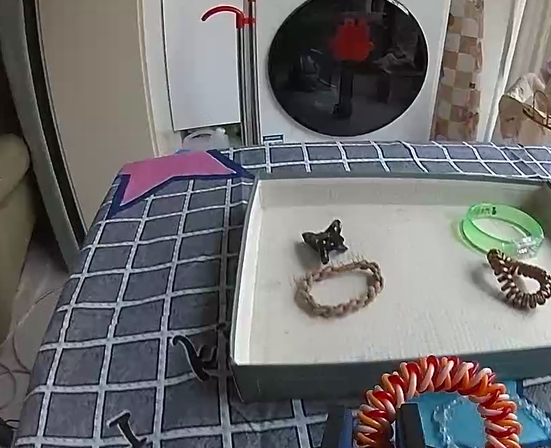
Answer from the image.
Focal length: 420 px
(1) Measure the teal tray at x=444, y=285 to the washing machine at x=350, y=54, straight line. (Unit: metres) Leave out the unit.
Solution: 1.084
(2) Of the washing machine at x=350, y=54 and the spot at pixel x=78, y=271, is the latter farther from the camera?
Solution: Nope.
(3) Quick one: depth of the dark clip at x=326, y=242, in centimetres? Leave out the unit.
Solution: 31.8
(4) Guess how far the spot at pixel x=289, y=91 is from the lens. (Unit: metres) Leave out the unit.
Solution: 1.271
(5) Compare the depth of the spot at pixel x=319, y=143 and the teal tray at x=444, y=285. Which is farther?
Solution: spot at pixel x=319, y=143
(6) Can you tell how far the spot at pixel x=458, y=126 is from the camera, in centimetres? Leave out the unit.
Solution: 141.8
